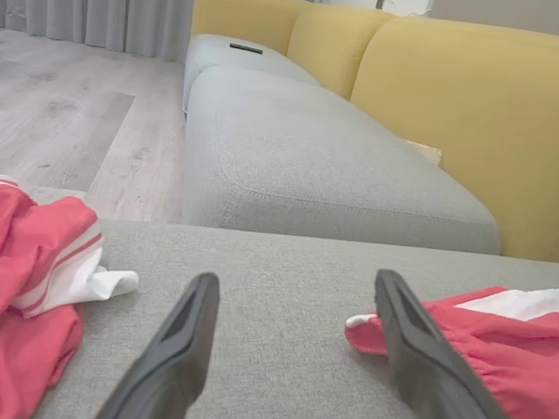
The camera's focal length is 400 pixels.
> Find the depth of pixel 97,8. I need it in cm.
325.2 cm
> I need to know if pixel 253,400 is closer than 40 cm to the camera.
Yes
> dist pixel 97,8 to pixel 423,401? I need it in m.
3.817 m
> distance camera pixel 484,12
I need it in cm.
144.7 cm
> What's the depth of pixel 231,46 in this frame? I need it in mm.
1987 mm
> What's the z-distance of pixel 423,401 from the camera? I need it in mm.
74 mm
